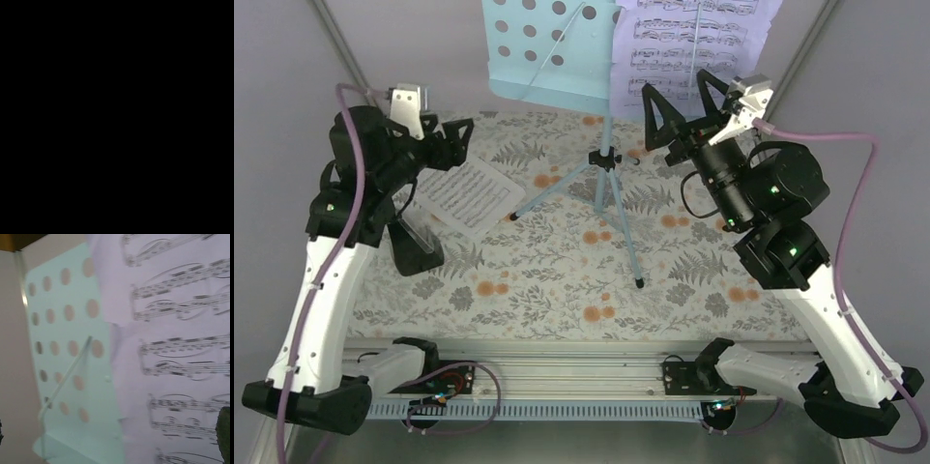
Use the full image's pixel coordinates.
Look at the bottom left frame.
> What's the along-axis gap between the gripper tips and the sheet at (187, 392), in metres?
0.067 m
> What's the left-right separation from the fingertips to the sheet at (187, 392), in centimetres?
Right 5.8 cm
